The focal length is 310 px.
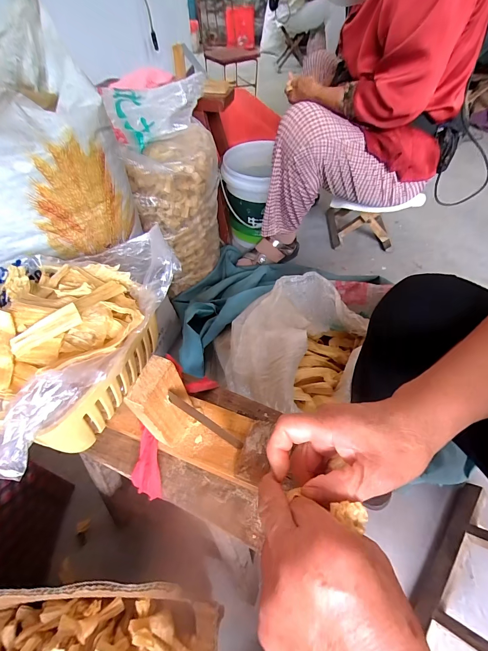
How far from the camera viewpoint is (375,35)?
25.43 inches

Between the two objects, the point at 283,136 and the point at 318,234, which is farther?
the point at 318,234

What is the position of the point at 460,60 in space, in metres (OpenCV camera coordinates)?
(0.461, -0.563, 0.665)

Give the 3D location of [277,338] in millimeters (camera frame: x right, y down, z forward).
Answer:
(50, 20, 465)

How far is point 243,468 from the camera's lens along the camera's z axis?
11.12 inches

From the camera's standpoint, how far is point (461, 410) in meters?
0.24

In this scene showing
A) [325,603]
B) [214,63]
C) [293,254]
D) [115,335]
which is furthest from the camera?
[214,63]

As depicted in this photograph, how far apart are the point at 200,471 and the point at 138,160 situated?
2.003ft

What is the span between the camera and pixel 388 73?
65.2 centimetres

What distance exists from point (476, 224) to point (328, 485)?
4.418ft

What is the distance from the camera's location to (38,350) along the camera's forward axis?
0.27 meters

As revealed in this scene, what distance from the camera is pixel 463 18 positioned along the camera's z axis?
604 mm

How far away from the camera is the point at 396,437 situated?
0.22 meters

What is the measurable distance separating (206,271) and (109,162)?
483 millimetres

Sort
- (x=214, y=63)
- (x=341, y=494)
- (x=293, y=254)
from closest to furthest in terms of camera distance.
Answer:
(x=341, y=494), (x=293, y=254), (x=214, y=63)

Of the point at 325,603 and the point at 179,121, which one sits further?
the point at 179,121

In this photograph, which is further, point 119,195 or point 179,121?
point 179,121

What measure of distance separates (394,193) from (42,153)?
809 millimetres

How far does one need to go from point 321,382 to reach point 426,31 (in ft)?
2.28

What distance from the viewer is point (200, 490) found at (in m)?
0.30

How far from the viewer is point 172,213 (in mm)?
720

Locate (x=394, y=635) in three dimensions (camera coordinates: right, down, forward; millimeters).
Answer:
(71, 147, 148)

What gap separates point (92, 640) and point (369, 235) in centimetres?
120.5
